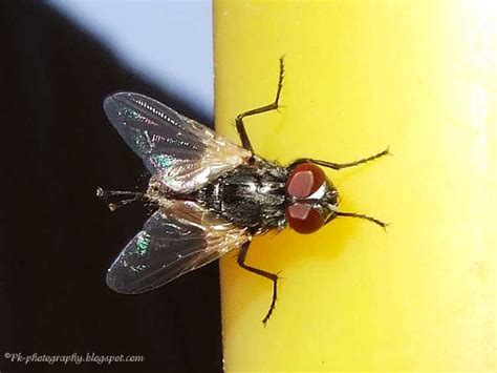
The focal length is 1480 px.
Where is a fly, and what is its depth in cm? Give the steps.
Location: (211, 194)
Opposite edges: (98, 190), (385, 224)
Size in pixels = √((385 - 98)² + (224 - 190)²) = 289 px
True size ≈ 1.0 cm
Depth = focal length × true size / size in pixels = 1480 × 1.0 / 289 = 5.1 cm
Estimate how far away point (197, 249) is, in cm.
5.4
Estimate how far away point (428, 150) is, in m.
0.046
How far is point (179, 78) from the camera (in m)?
0.059
